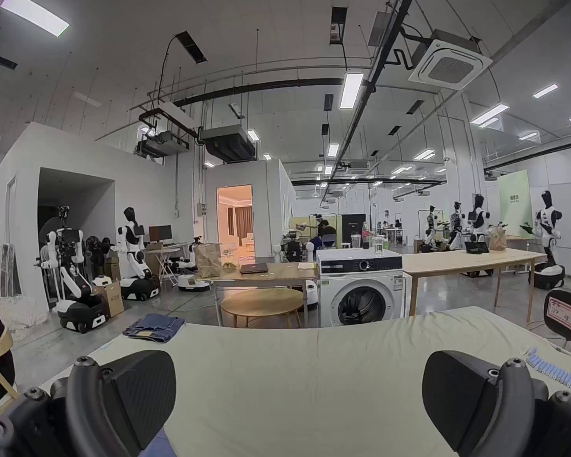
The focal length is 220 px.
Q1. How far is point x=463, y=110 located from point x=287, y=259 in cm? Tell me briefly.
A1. I'd say 715 centimeters.

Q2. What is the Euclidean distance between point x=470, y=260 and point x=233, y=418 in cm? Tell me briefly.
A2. The distance is about 203 centimeters.

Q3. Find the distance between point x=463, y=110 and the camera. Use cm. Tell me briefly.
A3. The camera is 483 centimeters from point x=463, y=110.

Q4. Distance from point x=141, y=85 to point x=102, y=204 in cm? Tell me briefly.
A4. ~345 centimeters

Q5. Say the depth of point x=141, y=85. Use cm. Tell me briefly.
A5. The camera is 452 centimeters from point x=141, y=85.

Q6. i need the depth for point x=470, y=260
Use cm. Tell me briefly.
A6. Roughly 146 centimeters.

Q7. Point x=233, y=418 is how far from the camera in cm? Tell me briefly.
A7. Somewhere near 44 centimeters.

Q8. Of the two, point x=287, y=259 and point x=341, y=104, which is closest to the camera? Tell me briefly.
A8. Going with point x=287, y=259.

